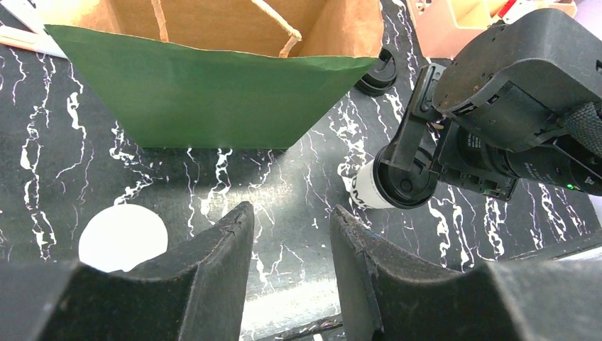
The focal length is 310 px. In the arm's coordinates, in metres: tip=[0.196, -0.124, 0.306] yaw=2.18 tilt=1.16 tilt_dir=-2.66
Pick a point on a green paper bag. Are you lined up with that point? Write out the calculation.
Green paper bag: at (204, 90)
Going straight down, the gripper lands at: (234, 240)
Offset right in the picture ≈ -0.049 m
Offset up in the picture ≈ 0.110 m
Picture right, in the arm's axes = (cos(yaw), sin(yaw)) = (cos(2.18), sin(2.18)) = (-0.572, 0.820)
Picture up, in the arm's axes = (-sin(yaw), cos(yaw)) = (-0.820, -0.572)
Move = offset right × picture right + offset up × picture up = -0.049 × (-0.572, 0.820) + 0.110 × (-0.820, -0.572) = (-0.062, -0.103) m
Goal = tip + move = (0.196, -0.124) + (-0.062, -0.103) = (0.134, -0.227) m
Distance to move = √((-0.062)² + (-0.103)²) = 0.120 m
Lined up (within 0.02 m)? 0.120 ≥ 0.02, so no
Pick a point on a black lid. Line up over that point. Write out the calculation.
Black lid: at (377, 81)
Going straight down, the gripper lands at: (234, 240)
Offset right in the picture ≈ 0.221 m
Offset up in the picture ≈ 0.262 m
Picture right, in the arm's axes = (cos(yaw), sin(yaw)) = (cos(2.18), sin(2.18)) = (-0.572, 0.820)
Picture up, in the arm's axes = (-sin(yaw), cos(yaw)) = (-0.820, -0.572)
Move = offset right × picture right + offset up × picture up = 0.221 × (-0.572, 0.820) + 0.262 × (-0.820, -0.572) = (-0.341, 0.031) m
Goal = tip + move = (0.196, -0.124) + (-0.341, 0.031) = (-0.145, -0.093) m
Distance to move = √((-0.341)² + 0.031²) = 0.342 m
Lined up already (within 0.02 m)? 0.342 ≥ 0.02, so no
